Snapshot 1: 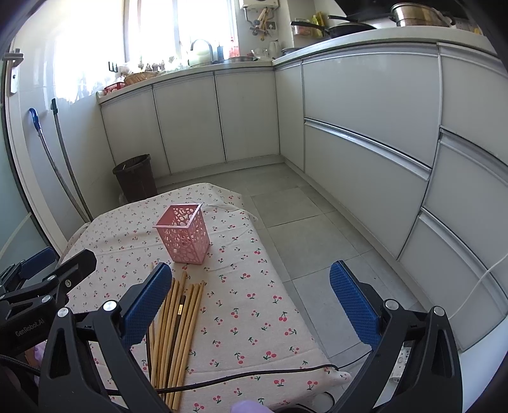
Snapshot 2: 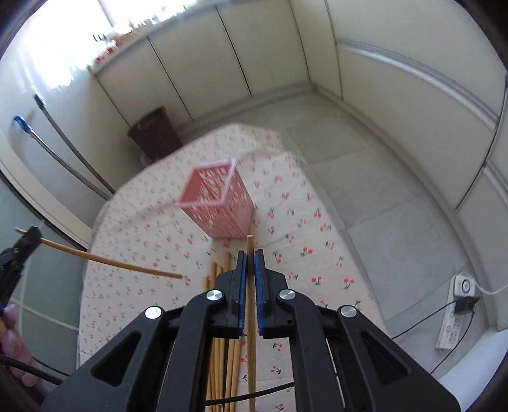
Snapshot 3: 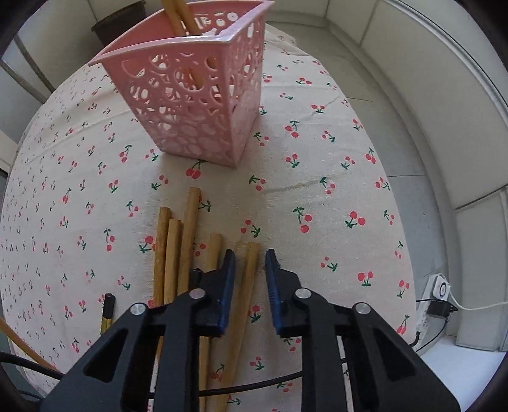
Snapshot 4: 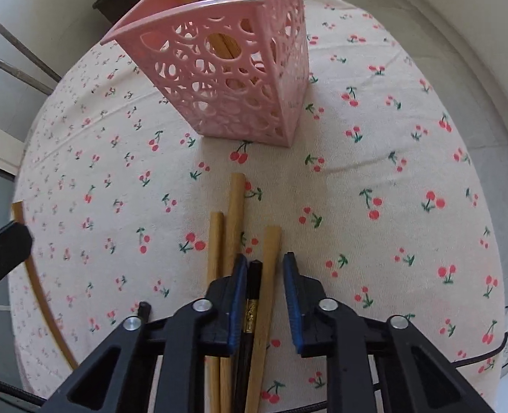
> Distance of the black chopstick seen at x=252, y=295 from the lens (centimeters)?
12.0
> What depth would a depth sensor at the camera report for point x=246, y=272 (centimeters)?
10.8
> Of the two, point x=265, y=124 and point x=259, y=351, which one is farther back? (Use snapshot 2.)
point x=265, y=124
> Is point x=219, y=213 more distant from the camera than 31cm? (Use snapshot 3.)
No
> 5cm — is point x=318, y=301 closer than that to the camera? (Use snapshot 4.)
No
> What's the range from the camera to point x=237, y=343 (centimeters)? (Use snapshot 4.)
7.0
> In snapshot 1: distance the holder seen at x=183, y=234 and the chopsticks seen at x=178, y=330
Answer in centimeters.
16.8
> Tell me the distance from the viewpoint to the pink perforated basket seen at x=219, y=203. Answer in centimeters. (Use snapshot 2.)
22.8
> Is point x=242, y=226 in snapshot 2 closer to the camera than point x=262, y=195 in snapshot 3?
No
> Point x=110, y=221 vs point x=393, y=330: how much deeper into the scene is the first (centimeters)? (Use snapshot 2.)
15.7
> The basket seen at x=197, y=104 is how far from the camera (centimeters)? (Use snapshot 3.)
8.3
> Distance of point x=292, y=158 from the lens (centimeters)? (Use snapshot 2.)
39.2
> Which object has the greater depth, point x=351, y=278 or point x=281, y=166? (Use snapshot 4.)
point x=281, y=166
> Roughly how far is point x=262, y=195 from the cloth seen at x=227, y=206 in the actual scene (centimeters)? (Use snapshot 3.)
2.5
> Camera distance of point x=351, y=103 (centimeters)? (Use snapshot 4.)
13.8
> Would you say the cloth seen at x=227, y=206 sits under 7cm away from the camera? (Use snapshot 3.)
No
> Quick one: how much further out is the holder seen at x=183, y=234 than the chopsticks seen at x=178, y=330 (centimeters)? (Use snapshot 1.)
8.2
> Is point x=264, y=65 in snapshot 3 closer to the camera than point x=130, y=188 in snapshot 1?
Yes
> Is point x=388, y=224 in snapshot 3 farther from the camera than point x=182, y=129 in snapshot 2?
No
